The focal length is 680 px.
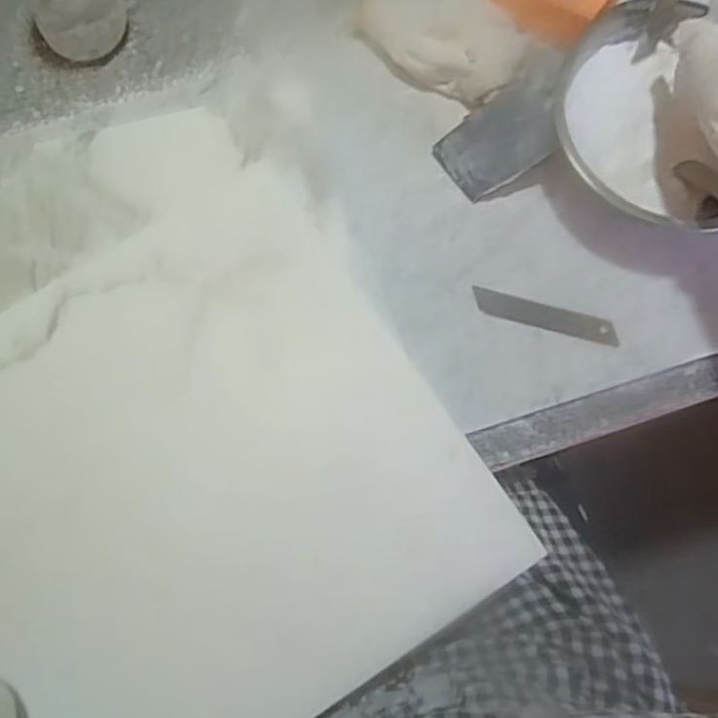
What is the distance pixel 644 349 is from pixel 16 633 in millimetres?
435

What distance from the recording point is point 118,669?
358 mm

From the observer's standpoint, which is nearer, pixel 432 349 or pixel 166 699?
pixel 166 699

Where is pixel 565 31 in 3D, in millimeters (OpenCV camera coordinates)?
(141, -226, 518)

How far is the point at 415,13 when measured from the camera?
51.1 centimetres

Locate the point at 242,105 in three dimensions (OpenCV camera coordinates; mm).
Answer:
(-80, -170, 469)

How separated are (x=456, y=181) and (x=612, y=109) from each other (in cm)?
11.1

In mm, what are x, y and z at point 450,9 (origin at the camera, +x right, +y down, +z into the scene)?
(62, -243, 513)

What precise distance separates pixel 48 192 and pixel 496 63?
321mm

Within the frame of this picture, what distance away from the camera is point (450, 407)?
45.4cm

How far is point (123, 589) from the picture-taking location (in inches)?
14.73

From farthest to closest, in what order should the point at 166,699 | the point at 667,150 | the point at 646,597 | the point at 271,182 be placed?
the point at 646,597 > the point at 667,150 > the point at 271,182 > the point at 166,699

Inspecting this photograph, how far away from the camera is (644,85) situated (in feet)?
1.684

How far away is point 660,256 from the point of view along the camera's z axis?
0.503 m

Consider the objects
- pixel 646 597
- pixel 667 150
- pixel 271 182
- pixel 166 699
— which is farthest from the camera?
pixel 646 597

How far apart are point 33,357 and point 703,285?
447mm

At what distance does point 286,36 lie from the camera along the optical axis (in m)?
0.537

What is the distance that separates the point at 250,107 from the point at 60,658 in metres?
0.368

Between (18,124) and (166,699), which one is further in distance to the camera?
(18,124)

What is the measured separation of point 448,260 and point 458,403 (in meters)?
0.102

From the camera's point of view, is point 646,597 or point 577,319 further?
point 646,597

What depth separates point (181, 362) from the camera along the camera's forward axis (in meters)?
0.405

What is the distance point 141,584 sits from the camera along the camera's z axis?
37.8 cm
